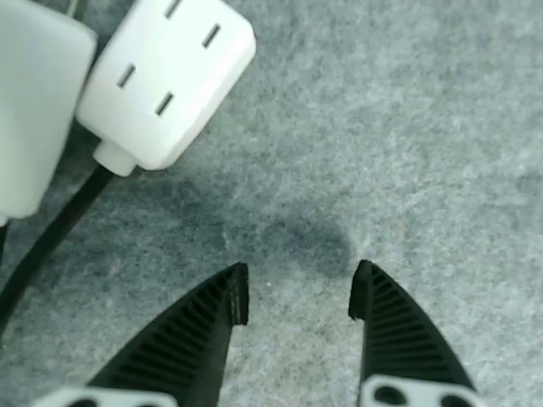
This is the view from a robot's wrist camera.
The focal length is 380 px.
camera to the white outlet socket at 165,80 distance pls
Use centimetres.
10.5 cm
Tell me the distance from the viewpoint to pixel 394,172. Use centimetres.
13.0 cm
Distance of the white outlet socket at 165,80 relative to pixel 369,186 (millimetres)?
72 mm
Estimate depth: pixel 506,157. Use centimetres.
13.0 cm
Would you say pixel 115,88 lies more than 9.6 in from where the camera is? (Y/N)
N
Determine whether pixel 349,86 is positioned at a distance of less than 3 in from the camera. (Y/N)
N
